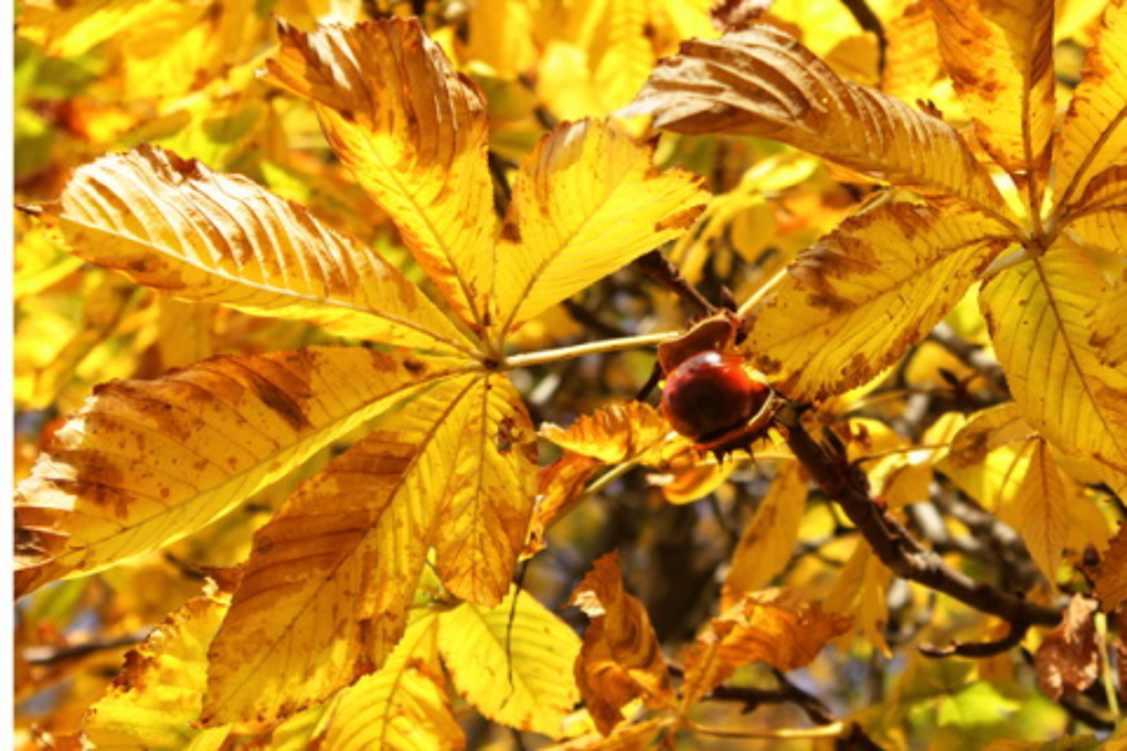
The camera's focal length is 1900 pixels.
far object the thin stem at column 588, row 350 vs the curled leaf at column 616, row 648 ... curled leaf
the curled leaf at column 616, row 648 est. width (centimetres) ... 2.8
the horse chestnut physical width (centimetres) ... 2.9
the dark twig at column 898, row 536 vs the horse chestnut closest ... horse chestnut
